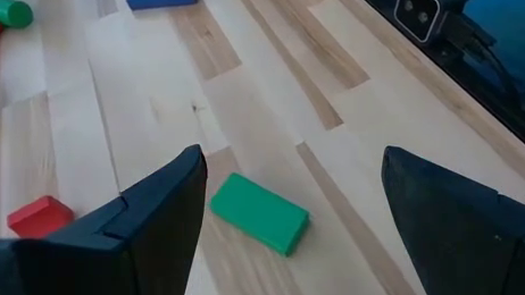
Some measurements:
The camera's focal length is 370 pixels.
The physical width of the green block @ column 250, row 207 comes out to 30mm.
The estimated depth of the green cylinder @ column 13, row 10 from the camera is 396mm.
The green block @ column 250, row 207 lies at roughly 240mm from the camera.
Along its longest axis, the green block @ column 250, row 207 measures 62mm.
